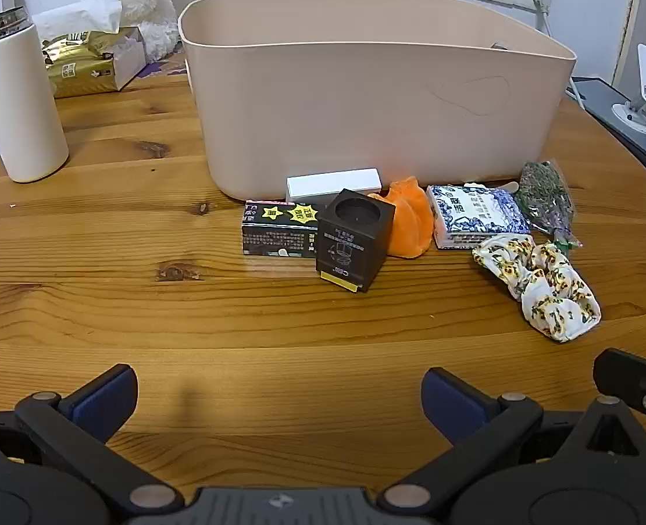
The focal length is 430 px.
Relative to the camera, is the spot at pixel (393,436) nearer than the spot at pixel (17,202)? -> Yes
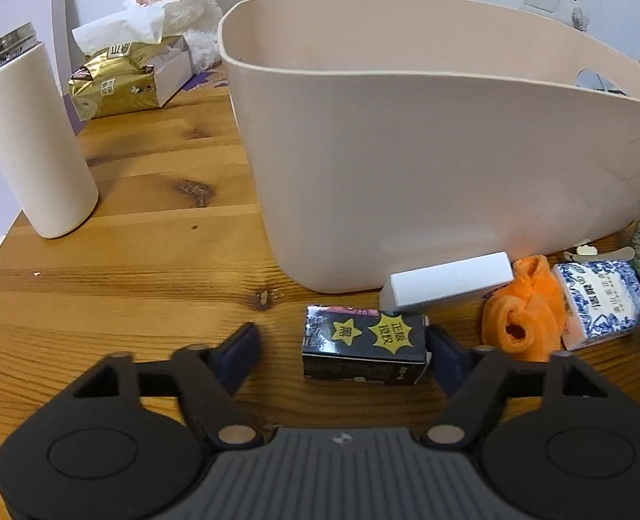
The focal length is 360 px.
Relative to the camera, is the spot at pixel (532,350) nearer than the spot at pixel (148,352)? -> Yes
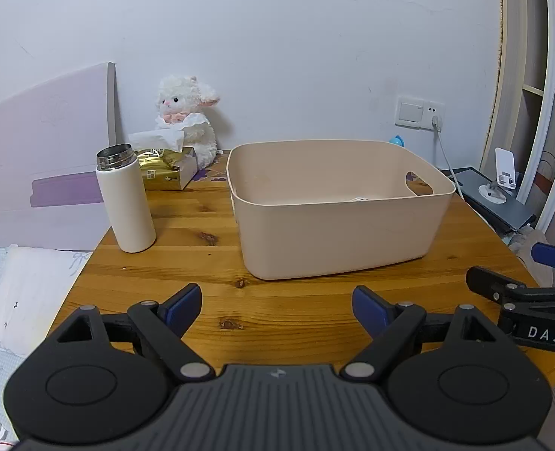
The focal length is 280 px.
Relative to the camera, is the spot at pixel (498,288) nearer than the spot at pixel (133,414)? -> No
